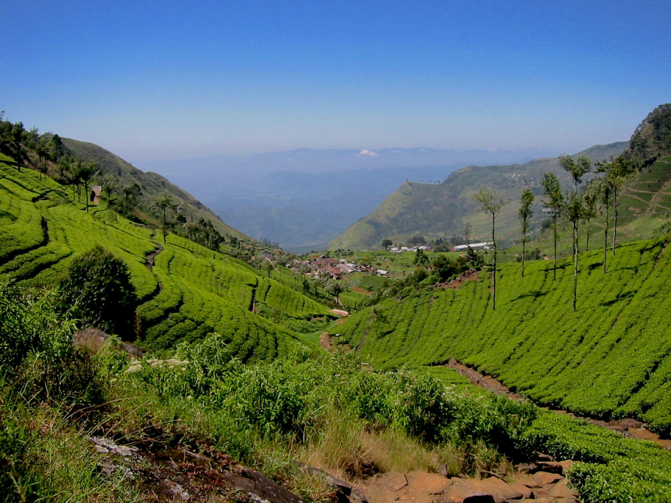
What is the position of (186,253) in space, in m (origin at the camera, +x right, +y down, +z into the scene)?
(-26.60, 0.34, 67.75)

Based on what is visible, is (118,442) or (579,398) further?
(579,398)

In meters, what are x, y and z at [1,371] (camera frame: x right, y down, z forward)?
(-3.94, 1.41, 4.47)

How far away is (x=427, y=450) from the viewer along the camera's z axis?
9.15 m

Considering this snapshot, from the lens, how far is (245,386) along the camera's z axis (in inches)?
285

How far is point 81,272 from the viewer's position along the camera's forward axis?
2725 centimetres

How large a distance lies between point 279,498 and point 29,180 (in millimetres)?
94743

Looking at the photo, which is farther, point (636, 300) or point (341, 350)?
point (636, 300)

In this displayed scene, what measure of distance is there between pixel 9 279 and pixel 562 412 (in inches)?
1084

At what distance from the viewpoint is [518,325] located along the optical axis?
3691 centimetres

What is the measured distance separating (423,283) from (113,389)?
55073 millimetres

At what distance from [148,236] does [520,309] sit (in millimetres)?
67586

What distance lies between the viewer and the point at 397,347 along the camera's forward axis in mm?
45281

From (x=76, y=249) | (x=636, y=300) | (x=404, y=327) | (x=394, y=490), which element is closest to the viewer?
(x=394, y=490)

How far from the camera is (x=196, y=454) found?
493cm

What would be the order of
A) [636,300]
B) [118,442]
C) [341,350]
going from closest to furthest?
[118,442]
[341,350]
[636,300]

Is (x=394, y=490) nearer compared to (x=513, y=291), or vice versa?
(x=394, y=490)

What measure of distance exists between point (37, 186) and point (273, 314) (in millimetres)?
55632

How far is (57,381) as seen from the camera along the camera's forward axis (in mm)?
5047

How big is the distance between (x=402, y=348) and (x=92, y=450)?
4308 cm

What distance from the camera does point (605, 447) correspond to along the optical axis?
43.9ft

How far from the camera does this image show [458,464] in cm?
875

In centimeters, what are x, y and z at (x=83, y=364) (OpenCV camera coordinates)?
(-361, 162, 543)
